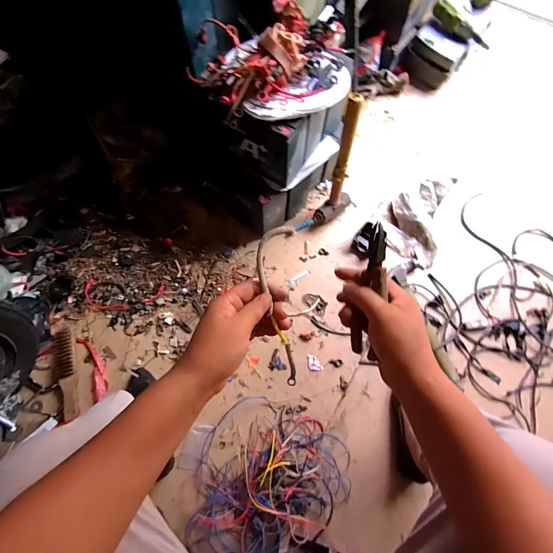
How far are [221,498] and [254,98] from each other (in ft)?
2.73

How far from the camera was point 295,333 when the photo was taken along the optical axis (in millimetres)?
824

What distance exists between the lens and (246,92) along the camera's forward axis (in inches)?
23.90

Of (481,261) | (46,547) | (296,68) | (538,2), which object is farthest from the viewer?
(538,2)

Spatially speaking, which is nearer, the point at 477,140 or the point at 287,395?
the point at 287,395

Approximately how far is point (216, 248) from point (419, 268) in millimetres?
569

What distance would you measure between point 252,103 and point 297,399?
659 mm

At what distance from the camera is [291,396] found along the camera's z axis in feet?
2.54

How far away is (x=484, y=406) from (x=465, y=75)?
42.99 inches

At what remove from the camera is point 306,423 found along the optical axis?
2.478ft

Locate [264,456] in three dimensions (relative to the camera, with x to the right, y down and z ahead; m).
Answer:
(-0.028, 0.403, 0.715)

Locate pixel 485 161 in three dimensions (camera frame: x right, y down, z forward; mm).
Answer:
(685, -377, 1047)

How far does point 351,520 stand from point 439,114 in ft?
3.97

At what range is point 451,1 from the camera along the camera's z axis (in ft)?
3.45

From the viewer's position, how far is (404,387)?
30.6cm

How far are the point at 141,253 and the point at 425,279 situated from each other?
0.78 meters

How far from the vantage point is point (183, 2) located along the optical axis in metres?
0.53

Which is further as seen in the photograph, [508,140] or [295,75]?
[508,140]

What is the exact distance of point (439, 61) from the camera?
1.04 metres

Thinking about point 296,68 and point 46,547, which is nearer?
point 46,547

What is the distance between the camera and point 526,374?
0.81 metres

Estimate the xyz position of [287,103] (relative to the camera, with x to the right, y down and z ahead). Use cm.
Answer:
(2.1, -33.3, 61.4)

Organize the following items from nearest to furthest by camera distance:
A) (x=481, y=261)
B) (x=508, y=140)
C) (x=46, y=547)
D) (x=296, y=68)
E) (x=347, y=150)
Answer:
(x=46, y=547), (x=296, y=68), (x=347, y=150), (x=481, y=261), (x=508, y=140)
